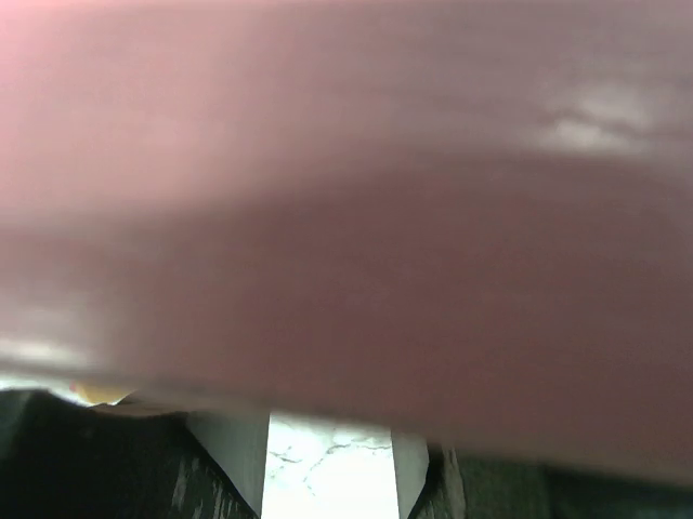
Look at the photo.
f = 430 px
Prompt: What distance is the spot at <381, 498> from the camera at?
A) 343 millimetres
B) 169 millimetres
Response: A)

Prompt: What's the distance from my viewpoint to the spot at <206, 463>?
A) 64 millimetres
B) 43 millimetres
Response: A)

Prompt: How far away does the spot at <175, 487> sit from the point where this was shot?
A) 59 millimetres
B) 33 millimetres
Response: A)

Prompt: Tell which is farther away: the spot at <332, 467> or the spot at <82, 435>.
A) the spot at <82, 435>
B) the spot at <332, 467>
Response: B)

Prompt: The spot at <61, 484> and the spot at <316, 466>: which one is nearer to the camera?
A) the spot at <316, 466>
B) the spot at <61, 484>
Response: B)

